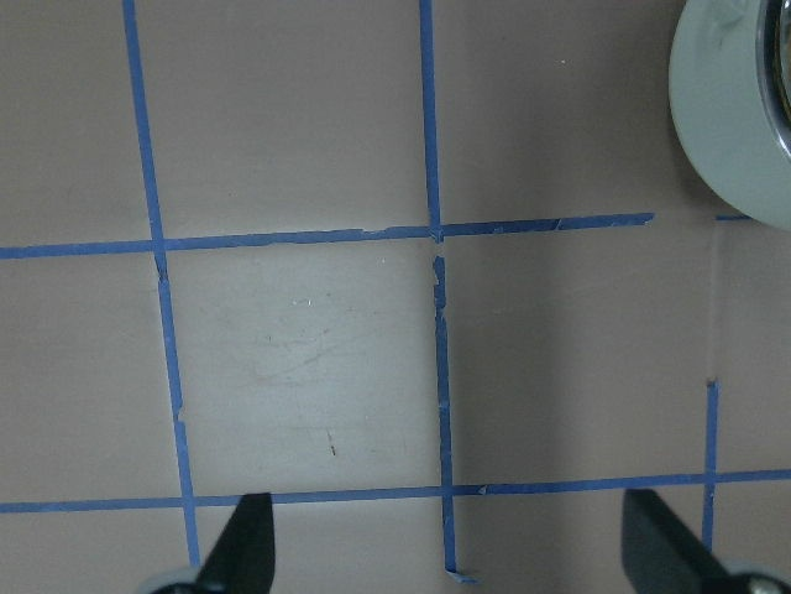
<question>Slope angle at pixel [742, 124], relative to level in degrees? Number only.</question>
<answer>89</answer>
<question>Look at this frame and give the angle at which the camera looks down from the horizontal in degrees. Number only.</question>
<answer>81</answer>
